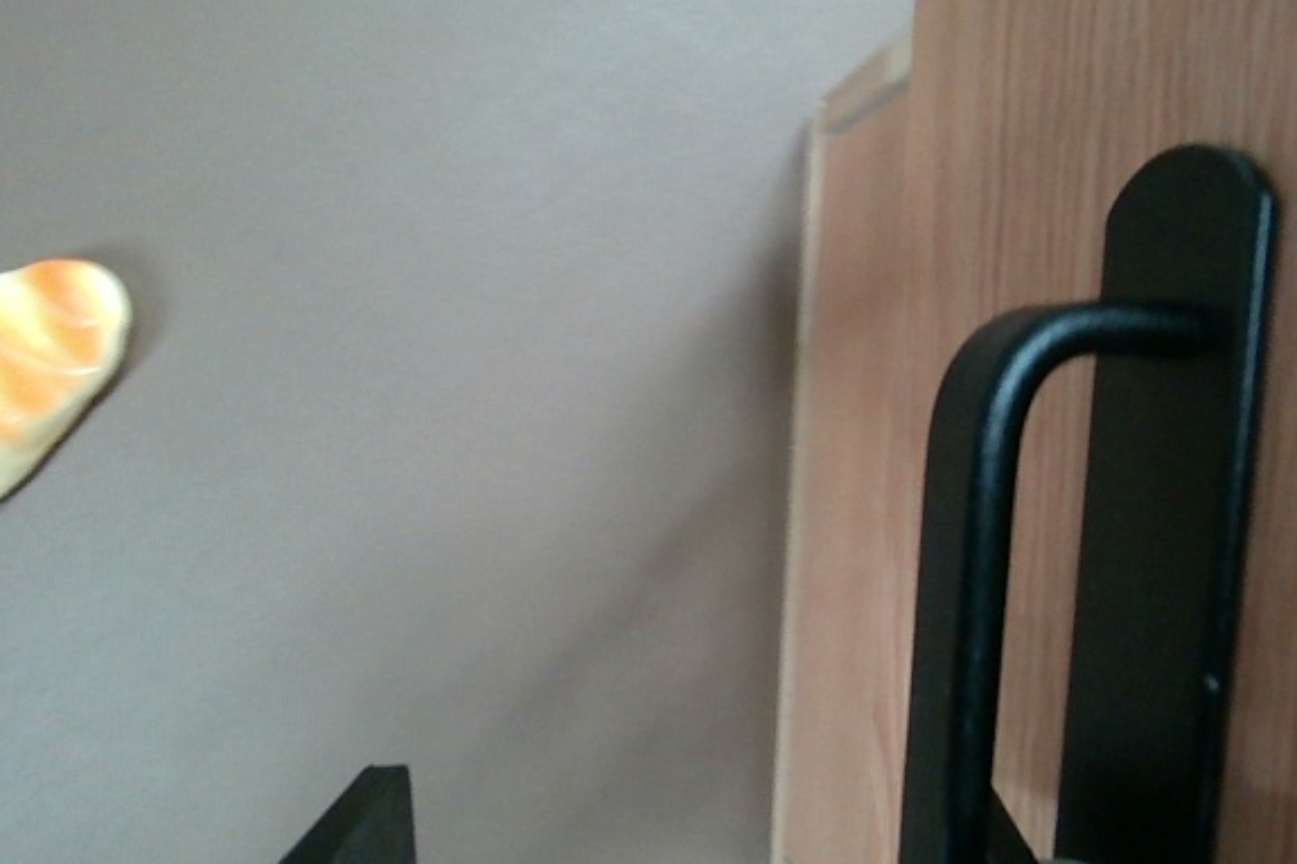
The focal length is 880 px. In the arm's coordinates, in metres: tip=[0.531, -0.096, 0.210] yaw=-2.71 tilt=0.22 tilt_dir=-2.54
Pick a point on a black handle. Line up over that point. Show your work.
Black handle: pixel (991, 578)
Spot straight below the gripper: (593, 528)
Error right in the image ≈ 0.034 m
Error up in the image ≈ 0.043 m, after correcting for the viewing angle (in raw pixels, the point is below the landing spot)
Image right, in the arm's axes = (cos(yaw), sin(yaw)) = (cos(-2.71), sin(-2.71)) = (-0.908, -0.418)
Image up, in the arm's axes = (-sin(yaw), cos(yaw)) = (0.418, -0.908)
Move = error right × image right + error up × image up = 0.034 × (-0.908, -0.418) + 0.043 × (0.418, -0.908) = (-0.013, -0.053) m
New position = tip + move = (0.531, -0.096) + (-0.013, -0.053) = (0.518, -0.149) m
Length of the move = √((-0.013)² + (-0.053)²) = 0.055 m
Already lined up (within 0.02 m)? 0.055 ≥ 0.02, so no
